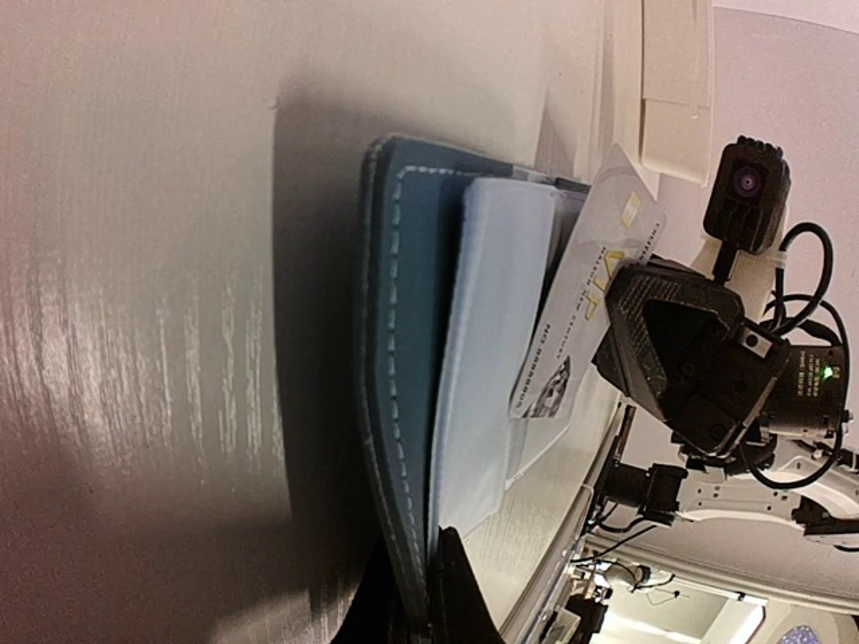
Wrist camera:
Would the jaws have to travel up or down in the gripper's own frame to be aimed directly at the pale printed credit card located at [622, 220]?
Up.

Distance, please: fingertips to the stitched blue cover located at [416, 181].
7.8 cm.

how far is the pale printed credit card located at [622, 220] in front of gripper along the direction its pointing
7.5 cm.

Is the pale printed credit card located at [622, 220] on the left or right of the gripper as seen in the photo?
Right.

